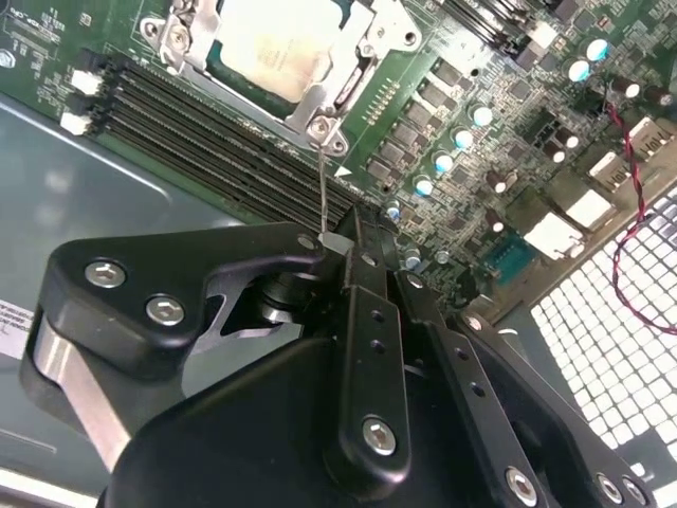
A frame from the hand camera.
### Is it the point at (221, 291) or the green motherboard at (42, 43) that's closer to the camera?
the point at (221, 291)

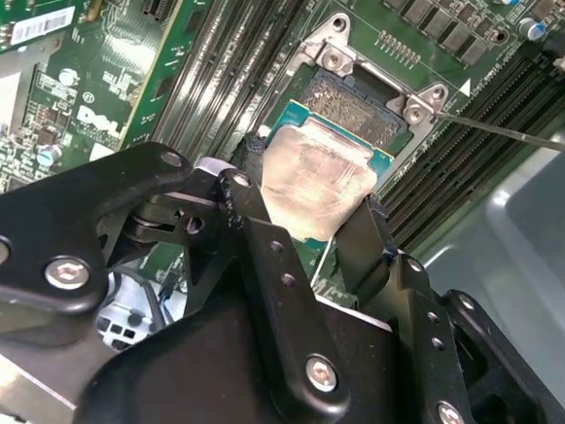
### Is it the socket at (353, 101) or the chip at (319, 176) that's closer to the camera?
the chip

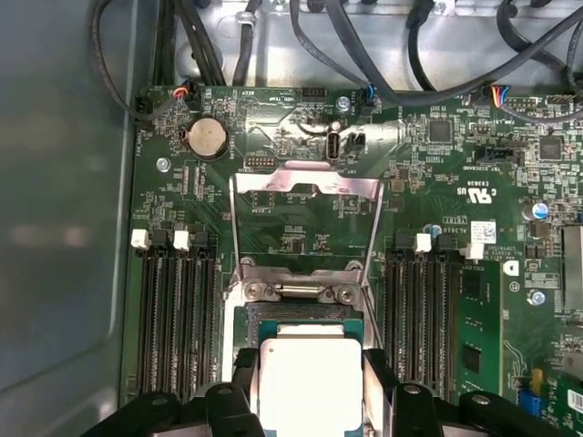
### Is it the point at (83, 173) or the point at (412, 346) that's closer to the camera?
the point at (83, 173)

